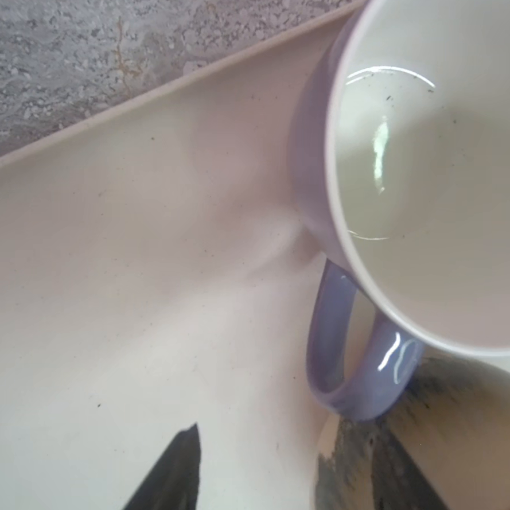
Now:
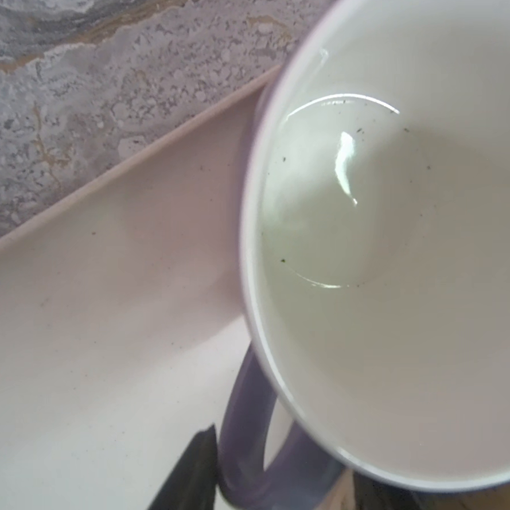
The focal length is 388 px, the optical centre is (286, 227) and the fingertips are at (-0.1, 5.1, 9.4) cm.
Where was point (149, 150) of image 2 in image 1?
[214, 66]
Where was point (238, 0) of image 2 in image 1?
out of view
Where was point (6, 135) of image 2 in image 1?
[91, 41]
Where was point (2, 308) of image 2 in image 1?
[65, 191]
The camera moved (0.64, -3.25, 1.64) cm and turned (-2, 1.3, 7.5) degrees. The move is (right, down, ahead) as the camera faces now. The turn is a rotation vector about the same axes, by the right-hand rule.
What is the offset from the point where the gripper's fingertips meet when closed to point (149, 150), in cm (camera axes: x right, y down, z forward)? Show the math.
In image 1: (214, 66)
Lens distortion: small, but non-square pixels can throw off triangulation
Depth by eye ~ 12.1 cm
Right of the camera = (x - centre x) * depth / focal length = (149 - 286) * 12.1 / 388 = -4.3 cm
Down from the camera = (y - centre y) * depth / focal length = (150 - 227) * 12.1 / 388 = -2.4 cm
Offset = (right, down, depth) - fingertips = (-4.3, -2.4, 12.1) - (-0.1, 5.1, 9.4) = (-4.2, -7.5, 2.7) cm
Between the fingers? no
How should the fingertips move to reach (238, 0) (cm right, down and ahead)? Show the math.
In image 1: out of view, so can't triangulate
Depth by eye ~ 13.5 cm
Right of the camera ~ -1.6 cm
Down from the camera ~ -7.4 cm
Offset = (right, down, depth) - fingertips = (-1.6, -7.4, 13.5) - (-0.1, 5.1, 9.4) = (-1.5, -12.5, 4.1) cm
Between the fingers? no
